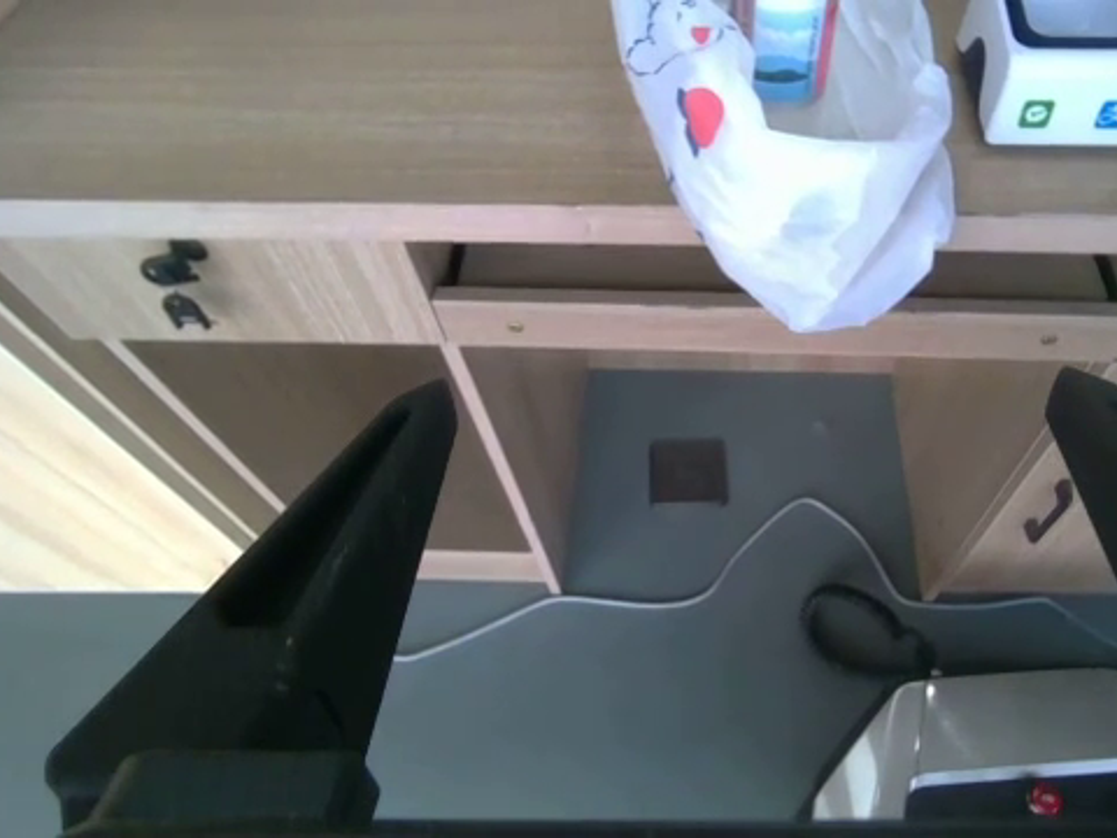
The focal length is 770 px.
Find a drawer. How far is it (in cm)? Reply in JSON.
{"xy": [287, 292], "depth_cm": 52.4}
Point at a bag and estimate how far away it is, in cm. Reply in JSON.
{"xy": [808, 187], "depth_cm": 32.3}
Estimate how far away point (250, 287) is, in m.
0.52
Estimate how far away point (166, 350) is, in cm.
65.3
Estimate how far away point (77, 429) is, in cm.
65.4
